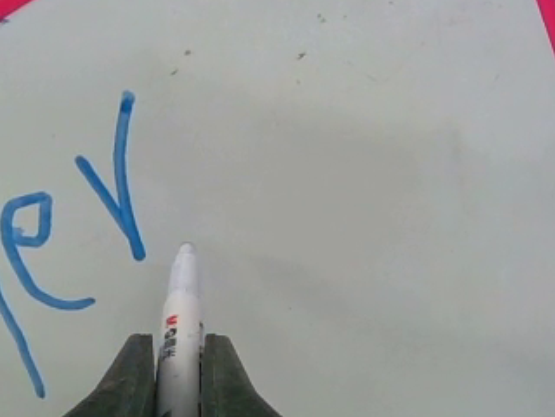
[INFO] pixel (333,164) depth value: 0.217 m
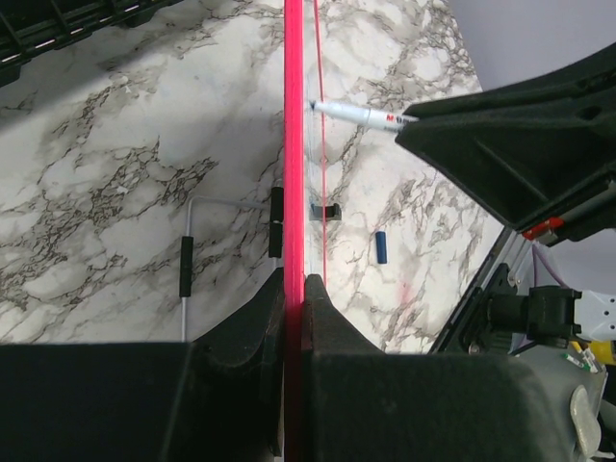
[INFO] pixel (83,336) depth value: 0.285 m
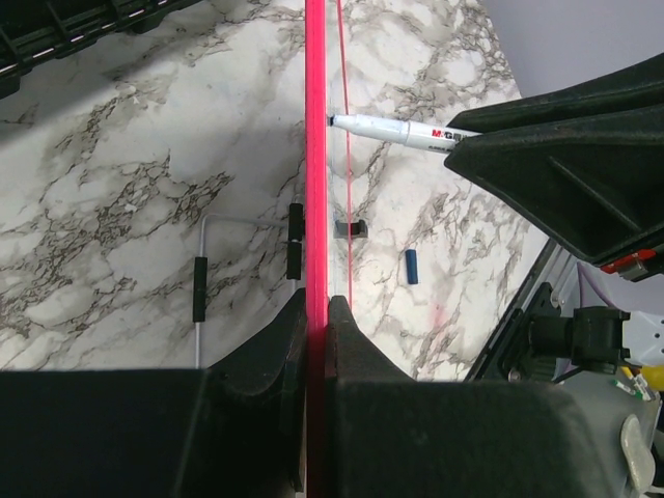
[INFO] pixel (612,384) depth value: 0.811 m
